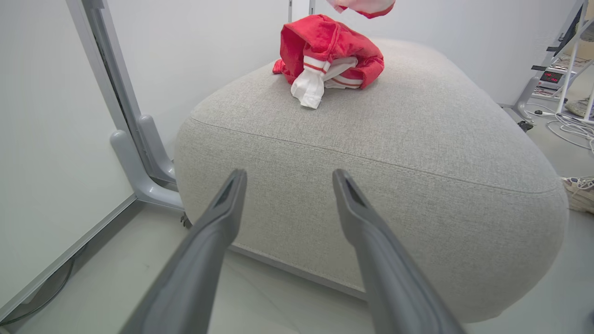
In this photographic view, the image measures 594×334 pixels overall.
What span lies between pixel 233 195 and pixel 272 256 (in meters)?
0.330

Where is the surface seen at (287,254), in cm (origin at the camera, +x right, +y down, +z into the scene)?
(-1.3, 15.1, 36.1)

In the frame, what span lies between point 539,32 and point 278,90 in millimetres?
1338

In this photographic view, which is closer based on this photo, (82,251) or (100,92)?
(100,92)

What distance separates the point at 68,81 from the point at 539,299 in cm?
99.3

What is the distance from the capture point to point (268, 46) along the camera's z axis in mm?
1122

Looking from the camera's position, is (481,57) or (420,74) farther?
(481,57)

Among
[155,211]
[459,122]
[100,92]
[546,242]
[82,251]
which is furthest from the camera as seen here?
[155,211]

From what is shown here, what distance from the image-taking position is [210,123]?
33.1 cm

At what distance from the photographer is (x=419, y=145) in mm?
263

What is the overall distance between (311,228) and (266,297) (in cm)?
23.7

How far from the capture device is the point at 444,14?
1.050 metres

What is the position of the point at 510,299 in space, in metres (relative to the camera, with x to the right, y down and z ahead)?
(0.266, 0.173, 0.264)

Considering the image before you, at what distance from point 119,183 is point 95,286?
21.4 cm

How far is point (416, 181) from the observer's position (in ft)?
0.810

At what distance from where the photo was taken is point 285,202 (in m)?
0.302

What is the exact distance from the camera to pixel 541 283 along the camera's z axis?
46.2 cm

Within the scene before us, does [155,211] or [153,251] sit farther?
[155,211]

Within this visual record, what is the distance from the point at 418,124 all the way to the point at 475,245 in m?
0.151

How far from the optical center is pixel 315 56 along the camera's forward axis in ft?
0.935

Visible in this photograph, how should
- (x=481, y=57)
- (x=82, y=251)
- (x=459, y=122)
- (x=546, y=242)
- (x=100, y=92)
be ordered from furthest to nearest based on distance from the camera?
(x=481, y=57)
(x=82, y=251)
(x=100, y=92)
(x=459, y=122)
(x=546, y=242)

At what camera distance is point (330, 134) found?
28.4 cm

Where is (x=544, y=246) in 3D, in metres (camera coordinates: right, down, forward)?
(0.264, 0.091, 0.226)
